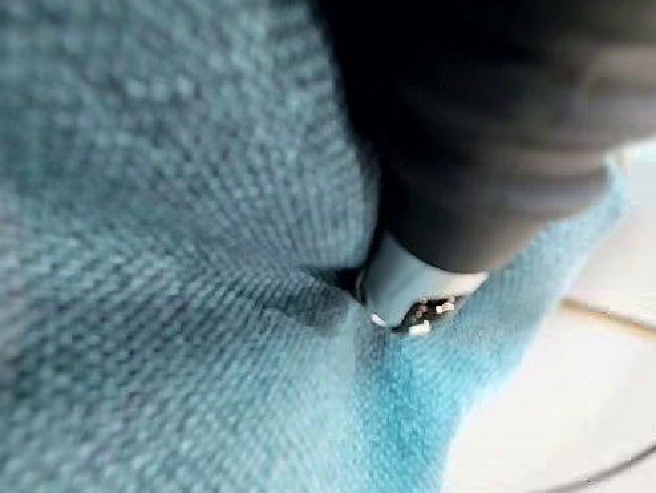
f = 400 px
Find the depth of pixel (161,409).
70 mm
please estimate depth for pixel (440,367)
112 mm
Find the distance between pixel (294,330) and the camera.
87 mm
